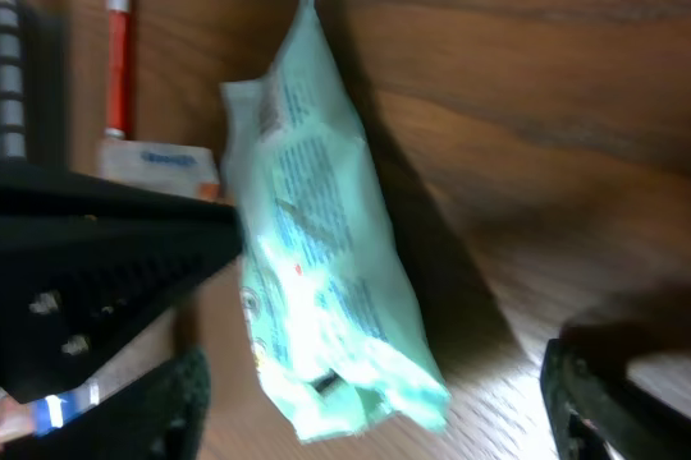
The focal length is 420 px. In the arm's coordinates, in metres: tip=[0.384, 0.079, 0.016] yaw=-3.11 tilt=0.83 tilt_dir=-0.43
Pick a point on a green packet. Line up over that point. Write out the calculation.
Green packet: at (347, 369)
Spot straight below the gripper: (393, 369)
Error right in the picture ≈ -0.015 m
Error up in the picture ≈ -0.005 m
Picture right, in the arm's axes = (cos(yaw), sin(yaw)) = (cos(-3.11), sin(-3.11)) = (-1.000, -0.032)
Picture up, in the arm's axes = (-sin(yaw), cos(yaw)) = (0.032, -1.000)
Move = error right · picture right + error up · picture up = -0.015 · (-1.000, -0.032) + (-0.005) · (0.032, -1.000) = (0.015, 0.005) m
Goal = tip + move = (0.384, 0.079) + (0.015, 0.005) = (0.399, 0.084) m
Distance to move = √(0.015² + 0.005²) = 0.016 m
Lined up before the move (within 0.02 m)? 0.016 < 0.02, so yes
